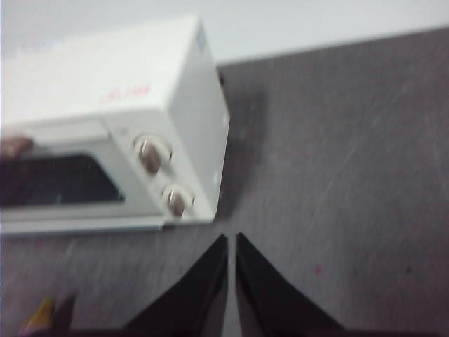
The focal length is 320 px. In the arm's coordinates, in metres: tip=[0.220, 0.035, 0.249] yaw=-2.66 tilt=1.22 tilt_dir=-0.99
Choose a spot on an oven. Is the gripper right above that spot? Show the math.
Oven: at (127, 134)
Where the gripper would land: below the image
Error right in the image: about -0.109 m
Error up in the image: about 0.163 m
Image right, in the arm's axes = (cos(yaw), sin(yaw)) = (cos(-2.66), sin(-2.66)) = (-0.886, -0.463)
Image up, in the arm's axes = (-sin(yaw), cos(yaw)) = (0.463, -0.886)
Move = error right * image right + error up * image up = -0.109 * (-0.886, -0.463) + 0.163 * (0.463, -0.886) = (0.172, -0.094) m
Target = tip + move = (0.220, 0.035) + (0.172, -0.094) = (0.392, -0.059) m
Distance to move = sqrt(0.172^2 + (-0.094)^2) = 0.196 m
Lined up (within 0.02 m)? 0.196 >= 0.02, so no
